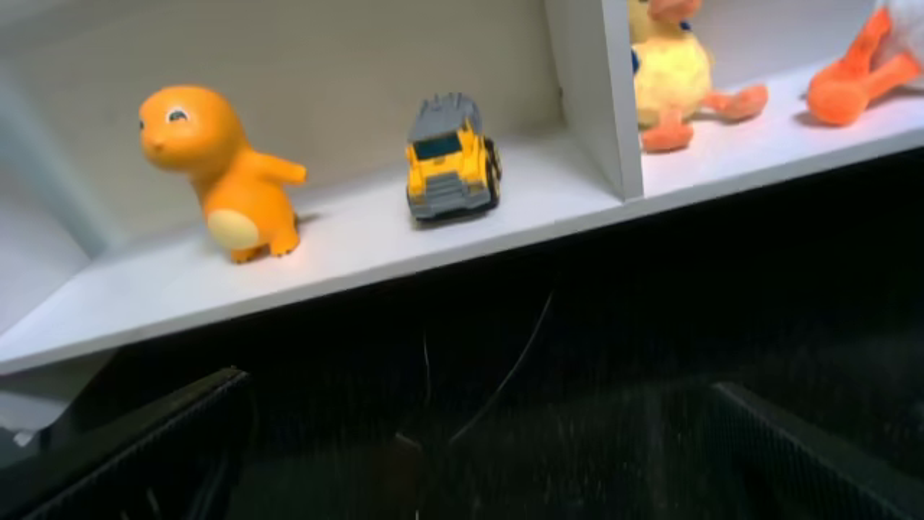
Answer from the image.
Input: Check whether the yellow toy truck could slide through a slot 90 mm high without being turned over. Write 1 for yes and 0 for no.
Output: 1
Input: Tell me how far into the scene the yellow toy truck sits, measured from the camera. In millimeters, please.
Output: Close to 305 mm.
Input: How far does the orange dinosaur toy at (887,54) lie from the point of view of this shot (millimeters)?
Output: The depth is 285 mm.
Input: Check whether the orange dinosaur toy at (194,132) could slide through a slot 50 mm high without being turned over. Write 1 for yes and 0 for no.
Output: 0
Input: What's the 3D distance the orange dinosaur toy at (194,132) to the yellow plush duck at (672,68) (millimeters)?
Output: Roughly 328 mm.
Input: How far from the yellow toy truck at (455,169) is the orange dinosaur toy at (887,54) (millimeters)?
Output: Estimated: 274 mm.
